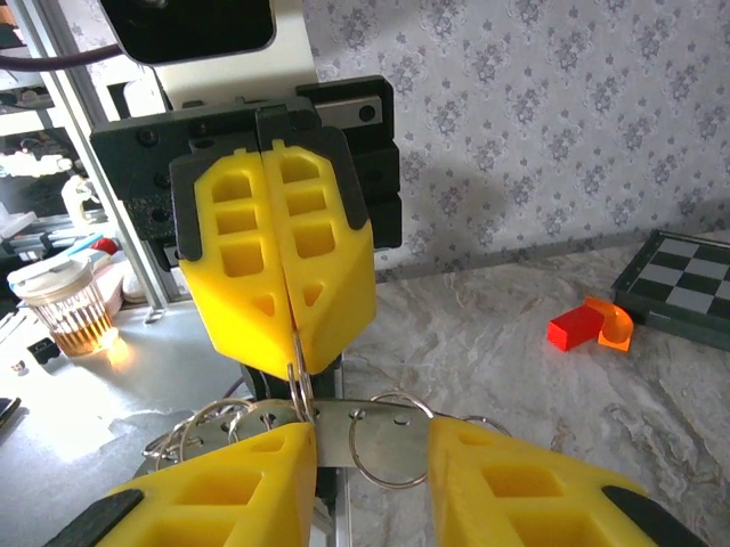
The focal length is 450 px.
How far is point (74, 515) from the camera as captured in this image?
0.422 meters

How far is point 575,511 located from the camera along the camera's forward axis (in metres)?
0.059

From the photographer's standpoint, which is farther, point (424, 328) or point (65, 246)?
point (65, 246)

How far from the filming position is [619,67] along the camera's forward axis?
0.625 metres

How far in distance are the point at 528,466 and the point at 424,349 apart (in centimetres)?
49.6

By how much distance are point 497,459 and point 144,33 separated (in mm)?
139

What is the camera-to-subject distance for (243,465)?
0.072m

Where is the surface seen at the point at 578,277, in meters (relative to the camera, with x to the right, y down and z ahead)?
(0.310, 0.005, 0.647)

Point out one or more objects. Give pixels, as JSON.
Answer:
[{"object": "keyring", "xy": [382, 442]}]

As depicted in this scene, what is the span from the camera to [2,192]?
1089 millimetres

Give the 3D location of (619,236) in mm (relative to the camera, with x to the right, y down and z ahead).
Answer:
(438, -65, 765)

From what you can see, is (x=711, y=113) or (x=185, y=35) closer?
(x=185, y=35)

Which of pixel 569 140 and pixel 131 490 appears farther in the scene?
pixel 569 140

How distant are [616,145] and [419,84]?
1.069 feet

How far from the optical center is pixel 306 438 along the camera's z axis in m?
0.084

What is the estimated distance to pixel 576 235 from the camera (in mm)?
757

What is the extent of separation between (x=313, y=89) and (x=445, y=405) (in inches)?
15.61

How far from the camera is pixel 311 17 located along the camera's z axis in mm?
566
